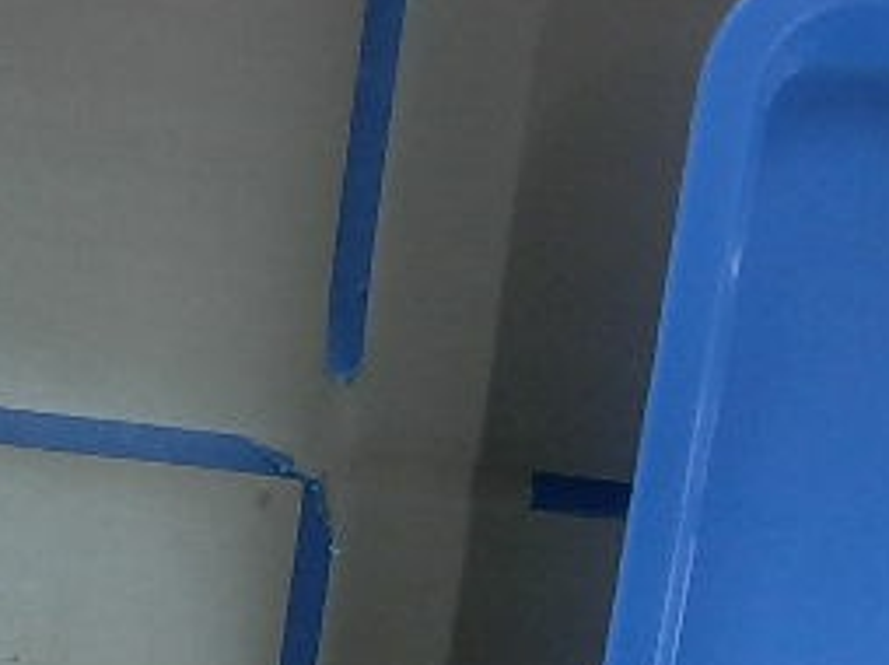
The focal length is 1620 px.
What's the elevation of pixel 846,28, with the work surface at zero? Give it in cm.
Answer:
2.1 cm
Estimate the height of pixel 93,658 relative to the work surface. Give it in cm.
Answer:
0.0 cm
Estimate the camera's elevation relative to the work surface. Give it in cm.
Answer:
43.7 cm
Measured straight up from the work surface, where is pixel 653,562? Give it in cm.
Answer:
3.2 cm
